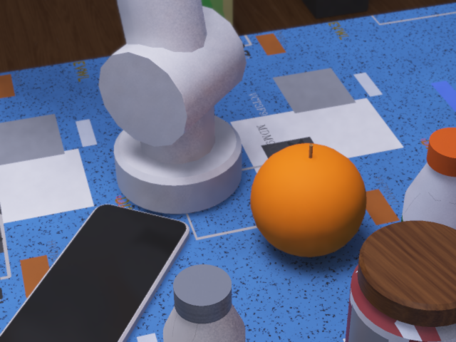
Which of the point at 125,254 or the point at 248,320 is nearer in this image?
the point at 248,320

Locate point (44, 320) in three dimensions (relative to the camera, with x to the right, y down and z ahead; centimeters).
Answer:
(-11.9, 9.7, 59.5)

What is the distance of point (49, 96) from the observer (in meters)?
0.821

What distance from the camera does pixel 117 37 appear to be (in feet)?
8.942

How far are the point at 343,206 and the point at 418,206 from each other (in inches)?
3.25

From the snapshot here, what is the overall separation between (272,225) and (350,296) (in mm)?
165

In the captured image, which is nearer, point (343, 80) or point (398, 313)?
point (398, 313)

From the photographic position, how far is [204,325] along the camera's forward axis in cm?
46.8

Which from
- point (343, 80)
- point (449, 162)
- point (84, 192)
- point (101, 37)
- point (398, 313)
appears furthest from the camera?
point (101, 37)

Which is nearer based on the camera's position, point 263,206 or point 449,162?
point 449,162

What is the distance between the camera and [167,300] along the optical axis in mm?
620

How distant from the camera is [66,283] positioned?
0.622 m

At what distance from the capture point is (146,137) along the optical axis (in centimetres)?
65.9

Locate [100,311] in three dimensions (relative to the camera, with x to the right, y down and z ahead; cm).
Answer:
(-8.3, 9.2, 60.1)

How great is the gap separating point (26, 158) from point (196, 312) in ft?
1.091

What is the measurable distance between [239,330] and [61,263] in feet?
0.646

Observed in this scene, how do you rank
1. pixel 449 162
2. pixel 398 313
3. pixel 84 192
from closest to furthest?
pixel 398 313 < pixel 449 162 < pixel 84 192

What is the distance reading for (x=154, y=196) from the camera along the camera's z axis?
2.223 ft

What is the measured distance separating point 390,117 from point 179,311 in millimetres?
378

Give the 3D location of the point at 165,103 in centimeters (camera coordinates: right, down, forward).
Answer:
(-4.3, -4.6, 62.9)

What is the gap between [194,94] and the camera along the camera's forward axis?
0.629 meters

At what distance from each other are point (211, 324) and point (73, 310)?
163 millimetres

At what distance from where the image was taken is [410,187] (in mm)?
547
